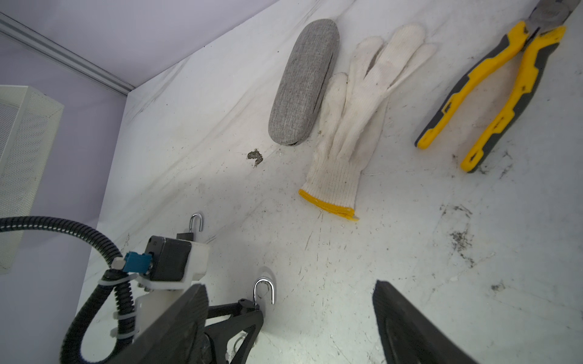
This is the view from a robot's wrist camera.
The depth of the yellow cuff located at (328, 207) is 23 cm.
Of the point at (305, 151) and the point at (496, 309), the one farther from the camera is the point at (305, 151).
The camera sees the point at (134, 152) at a depth of 52 cm.
